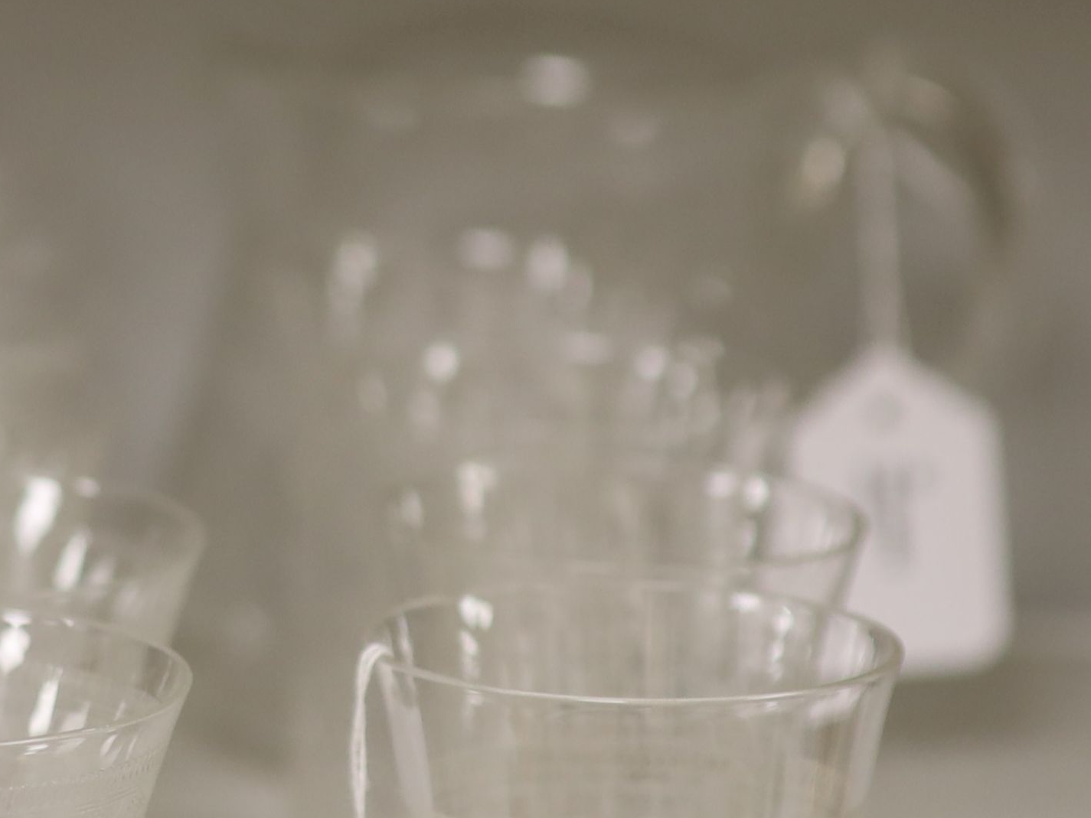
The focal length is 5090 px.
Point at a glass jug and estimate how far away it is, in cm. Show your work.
Position in the image: (585, 192)
Edge pixels: (206, 371), (984, 102)
Apparent span = √((984 − 206)² + (371 − 102)²) = 823 px
Physical span ≈ 15.9 cm
Distance = focal length × physical span ÷ apparent span = 5090 × 15.9 ÷ 823 = 98.3 cm
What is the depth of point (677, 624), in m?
0.699
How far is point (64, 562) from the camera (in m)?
0.762
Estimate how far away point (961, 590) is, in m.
0.971
